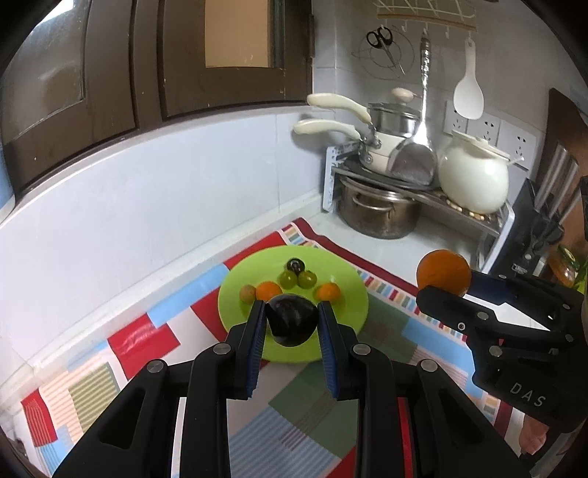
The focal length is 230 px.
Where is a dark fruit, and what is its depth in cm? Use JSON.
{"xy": [292, 320], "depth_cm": 10.5}
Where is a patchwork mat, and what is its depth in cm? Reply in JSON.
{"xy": [294, 416], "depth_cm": 20.5}
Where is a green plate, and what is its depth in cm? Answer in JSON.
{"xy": [353, 316], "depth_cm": 29.9}
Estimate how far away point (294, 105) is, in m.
0.438
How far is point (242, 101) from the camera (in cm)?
34.9
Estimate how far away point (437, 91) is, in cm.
36.5
